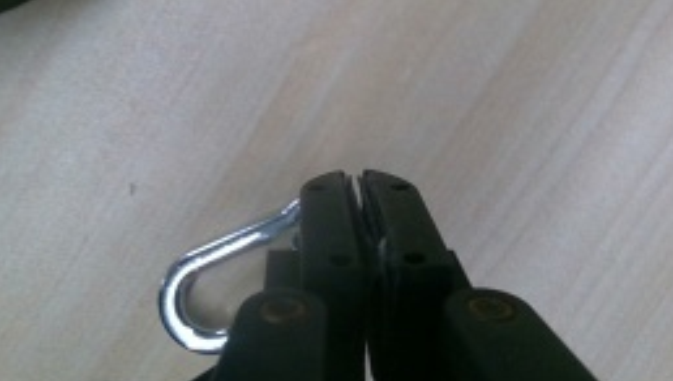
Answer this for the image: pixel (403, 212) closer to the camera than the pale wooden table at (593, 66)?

yes

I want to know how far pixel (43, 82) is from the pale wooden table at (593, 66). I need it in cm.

12.2

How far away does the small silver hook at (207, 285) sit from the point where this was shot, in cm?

12.8

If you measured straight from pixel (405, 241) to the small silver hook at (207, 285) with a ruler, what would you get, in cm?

6.1

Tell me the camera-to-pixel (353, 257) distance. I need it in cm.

8.2

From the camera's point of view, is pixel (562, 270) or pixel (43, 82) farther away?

pixel (562, 270)

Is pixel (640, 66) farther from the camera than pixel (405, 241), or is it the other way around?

pixel (640, 66)

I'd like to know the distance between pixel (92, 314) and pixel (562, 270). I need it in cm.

11.0

